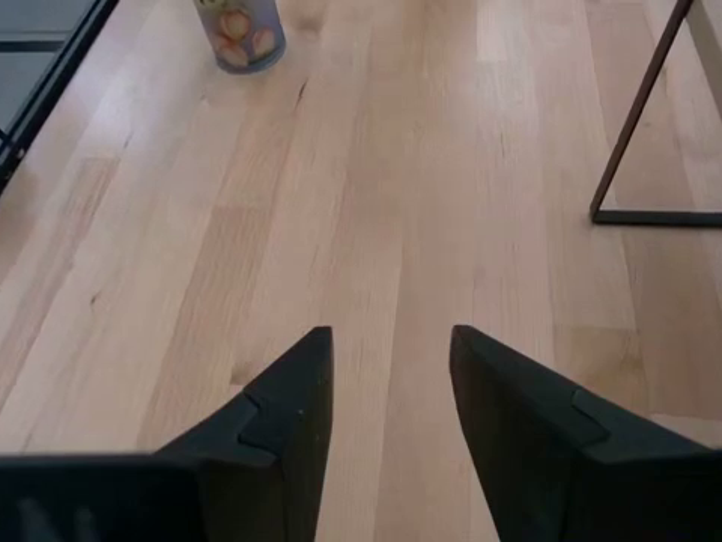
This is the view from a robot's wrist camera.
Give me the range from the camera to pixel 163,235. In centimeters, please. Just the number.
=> 36
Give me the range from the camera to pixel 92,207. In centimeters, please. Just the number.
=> 38
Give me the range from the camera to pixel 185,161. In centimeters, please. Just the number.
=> 39
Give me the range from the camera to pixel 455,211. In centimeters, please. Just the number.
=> 34
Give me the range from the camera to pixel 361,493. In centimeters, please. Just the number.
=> 26
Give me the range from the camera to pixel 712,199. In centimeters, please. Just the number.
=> 33
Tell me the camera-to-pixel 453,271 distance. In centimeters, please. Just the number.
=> 32
